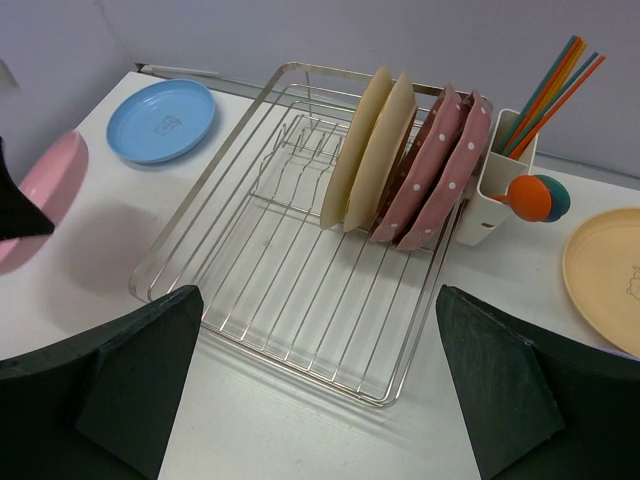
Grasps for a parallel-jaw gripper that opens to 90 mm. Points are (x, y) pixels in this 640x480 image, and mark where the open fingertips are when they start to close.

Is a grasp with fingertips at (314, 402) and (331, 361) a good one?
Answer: Yes

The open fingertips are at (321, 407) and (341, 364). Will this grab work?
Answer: Yes

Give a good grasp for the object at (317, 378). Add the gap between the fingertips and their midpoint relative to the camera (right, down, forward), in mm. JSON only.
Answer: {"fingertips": [[314, 393], [324, 367]], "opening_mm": 30, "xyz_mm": [4, 162, 448]}

